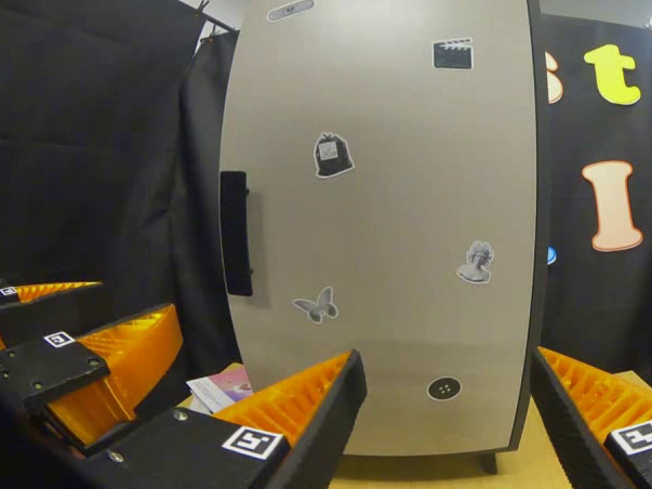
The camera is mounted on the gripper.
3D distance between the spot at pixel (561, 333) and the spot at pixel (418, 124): 840 mm.
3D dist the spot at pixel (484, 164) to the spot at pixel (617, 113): 959 mm.
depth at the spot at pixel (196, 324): 995 mm.
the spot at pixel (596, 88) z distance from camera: 789 mm.
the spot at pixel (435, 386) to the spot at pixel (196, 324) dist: 816 mm.
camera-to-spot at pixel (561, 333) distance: 786 mm.
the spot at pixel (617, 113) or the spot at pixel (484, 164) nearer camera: The spot at pixel (484, 164).
